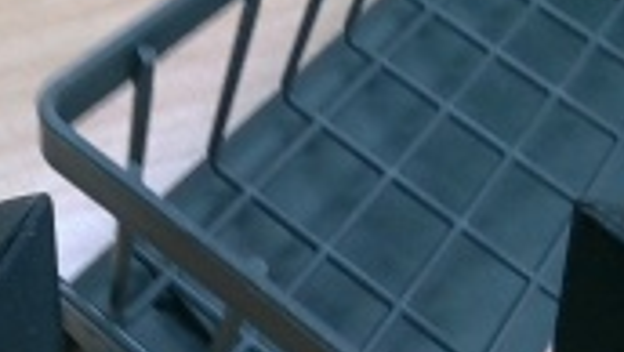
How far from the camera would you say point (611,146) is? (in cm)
About 24.2 centimeters.
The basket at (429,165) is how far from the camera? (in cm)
22.0 centimeters or so.
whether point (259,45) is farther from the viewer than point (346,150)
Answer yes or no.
Yes
